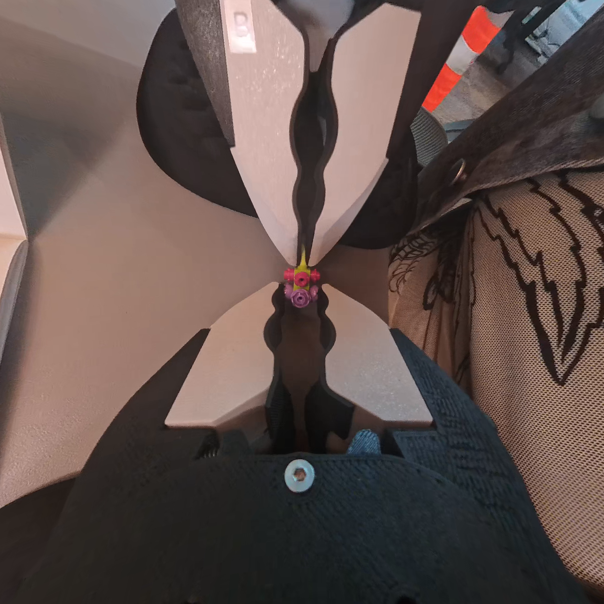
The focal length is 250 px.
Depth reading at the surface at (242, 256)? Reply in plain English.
About 5.6 in from the camera.

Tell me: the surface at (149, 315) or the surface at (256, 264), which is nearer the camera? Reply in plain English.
Closer: the surface at (149, 315)

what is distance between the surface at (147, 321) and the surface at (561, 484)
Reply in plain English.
Close to 7.0 in.

